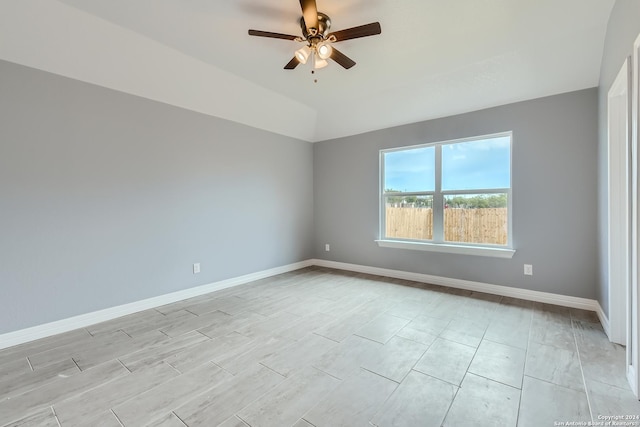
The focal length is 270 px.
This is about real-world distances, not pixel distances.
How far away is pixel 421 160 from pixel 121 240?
4088mm

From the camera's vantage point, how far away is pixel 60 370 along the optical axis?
1.94m

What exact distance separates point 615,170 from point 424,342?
2.14 metres

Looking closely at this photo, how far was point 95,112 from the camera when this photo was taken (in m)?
2.72

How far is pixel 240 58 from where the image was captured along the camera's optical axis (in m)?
2.96

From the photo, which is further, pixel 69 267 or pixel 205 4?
pixel 69 267

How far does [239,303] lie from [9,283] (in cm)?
199

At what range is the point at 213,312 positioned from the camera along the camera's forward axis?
2986 millimetres

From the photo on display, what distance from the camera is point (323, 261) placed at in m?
5.21

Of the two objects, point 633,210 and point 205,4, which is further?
point 205,4

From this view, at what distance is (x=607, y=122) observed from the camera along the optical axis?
2334mm

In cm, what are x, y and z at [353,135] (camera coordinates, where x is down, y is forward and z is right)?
(-138, 475, 59)

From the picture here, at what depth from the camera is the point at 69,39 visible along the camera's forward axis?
2338 millimetres

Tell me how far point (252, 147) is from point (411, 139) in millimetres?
2474

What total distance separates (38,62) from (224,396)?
3168 millimetres

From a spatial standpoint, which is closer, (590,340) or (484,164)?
(590,340)

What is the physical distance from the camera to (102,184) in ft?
9.11

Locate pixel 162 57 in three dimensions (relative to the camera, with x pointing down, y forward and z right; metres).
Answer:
(-1.63, 2.80, -1.64)

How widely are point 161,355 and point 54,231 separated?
1.60m

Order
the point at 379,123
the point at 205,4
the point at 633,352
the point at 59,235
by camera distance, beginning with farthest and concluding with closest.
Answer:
the point at 379,123
the point at 59,235
the point at 205,4
the point at 633,352

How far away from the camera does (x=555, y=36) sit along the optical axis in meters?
2.52

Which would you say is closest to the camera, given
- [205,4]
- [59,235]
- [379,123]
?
[205,4]

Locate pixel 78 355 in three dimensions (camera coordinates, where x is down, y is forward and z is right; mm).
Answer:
(1131, 2139, -1923)
